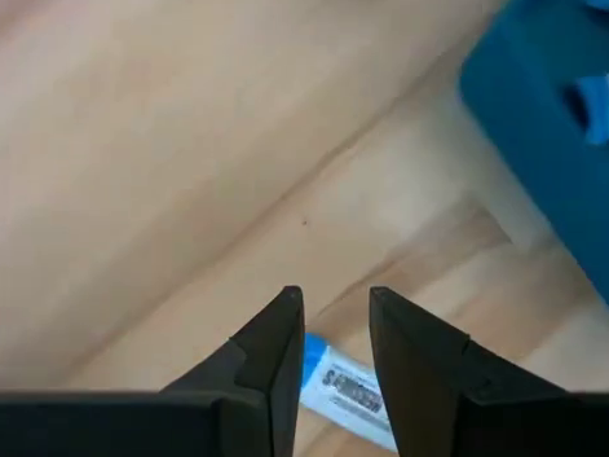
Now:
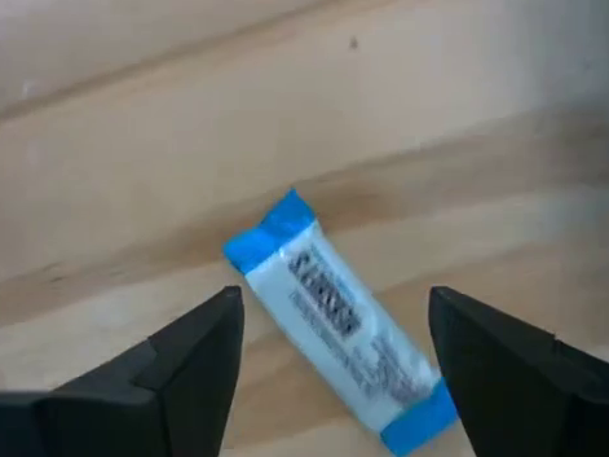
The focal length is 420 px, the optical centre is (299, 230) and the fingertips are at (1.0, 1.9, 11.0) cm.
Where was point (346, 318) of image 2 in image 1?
[372, 398]
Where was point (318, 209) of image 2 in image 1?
[326, 333]
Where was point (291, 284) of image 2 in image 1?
[329, 392]
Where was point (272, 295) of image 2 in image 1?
[319, 404]
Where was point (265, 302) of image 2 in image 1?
[316, 409]
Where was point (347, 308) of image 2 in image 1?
[370, 392]
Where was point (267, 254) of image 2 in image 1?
[307, 379]
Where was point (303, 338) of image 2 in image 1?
[350, 423]
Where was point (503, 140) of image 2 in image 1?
[423, 242]
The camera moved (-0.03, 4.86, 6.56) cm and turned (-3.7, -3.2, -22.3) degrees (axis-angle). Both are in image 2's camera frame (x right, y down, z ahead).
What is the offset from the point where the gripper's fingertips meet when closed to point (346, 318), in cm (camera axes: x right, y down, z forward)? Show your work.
Same point in image 1: (372, 398)
Lens distortion: small
Corrected for the turn = (372, 398) rotated by (3.7, 3.2, 22.3) degrees = (331, 388)
Shift in y = 388 - 318 = 70 px
Pixels from centre = 388 - 230 = 158 px
Depth = (focal length * move down - pixels from centre * move ahead) / shift = (420 * 4.86 - 158 * 6.56) / 70 = (2041.2 - 1036.48) / 70 = 1004.72 / 70 = 14.4 cm
Right of the camera = (x - centre x) * depth / focal length = (346 - 299) * 14.4 / 420 = 1.6 cm
Down from the camera = (y - centre y) * depth / focal length = (318 - 230) * 14.4 / 420 = 3.0 cm
From the fingertips = (right, down, depth) - fingertips = (1.6, 3.0, 14.4) - (1.0, 1.9, 11.0) = (0.6, 1.1, 3.4) cm
Between the fingers? no
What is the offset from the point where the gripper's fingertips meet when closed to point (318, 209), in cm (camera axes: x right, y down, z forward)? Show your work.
Same point in image 1: (326, 333)
Lens distortion: small
Corrected for the turn = (326, 333) rotated by (3.7, 3.2, 22.3) degrees = (313, 312)
Shift in y = 312 - 209 = 103 px
Pixels from centre = 312 - 230 = 82 px
Depth = (focal length * move down - pixels from centre * move ahead) / shift = (420 * 4.86 - 82 * 6.56) / 103 = (2041.2 - 537.92) / 103 = 1503.28 / 103 = 14.6 cm
Right of the camera = (x - centre x) * depth / focal length = (318 - 299) * 14.6 / 420 = 0.7 cm
Down from the camera = (y - centre y) * depth / focal length = (209 - 230) * 14.6 / 420 = -0.7 cm
From the fingertips = (right, down, depth) - fingertips = (0.7, -0.7, 14.6) - (1.0, 1.9, 11.0) = (-0.3, -2.6, 3.6) cm
Between the fingers? no
